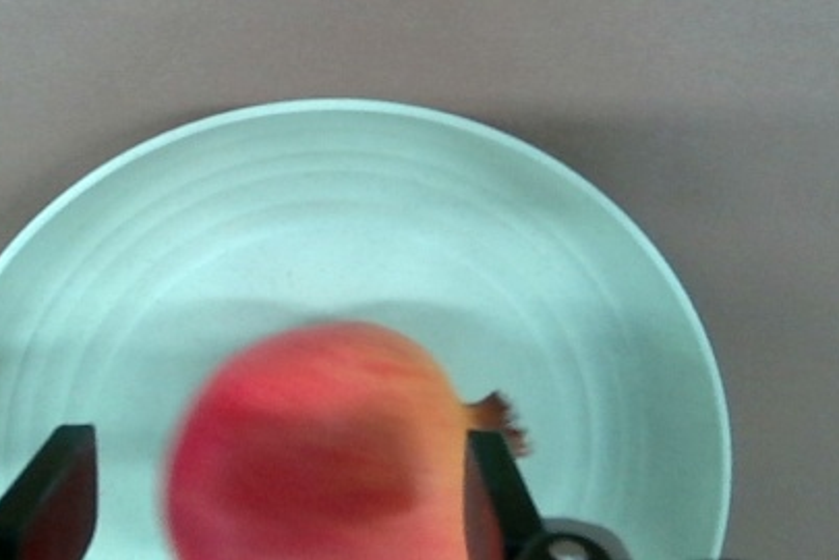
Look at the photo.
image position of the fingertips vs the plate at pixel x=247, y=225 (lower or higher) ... Lower.
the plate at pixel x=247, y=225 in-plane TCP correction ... Left by 1 cm; up by 4 cm.
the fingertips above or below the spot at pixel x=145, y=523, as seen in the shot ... Above.
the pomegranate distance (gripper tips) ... 1 cm.
